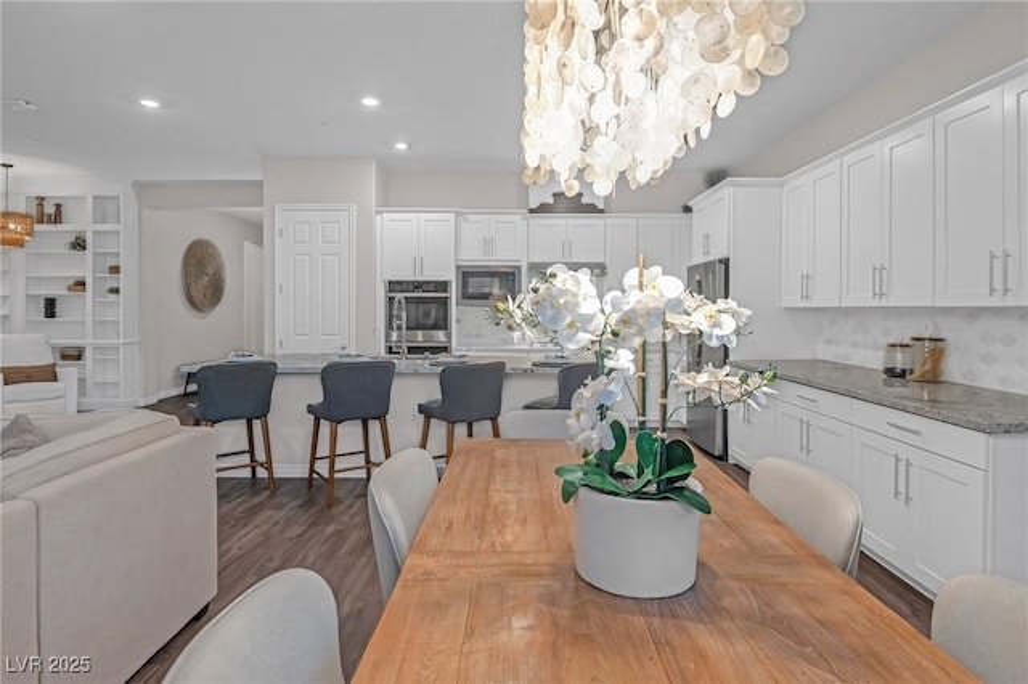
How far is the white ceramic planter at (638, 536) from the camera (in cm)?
101.2
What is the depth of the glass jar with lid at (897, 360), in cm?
338.1
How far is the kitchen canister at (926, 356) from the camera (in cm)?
318.0
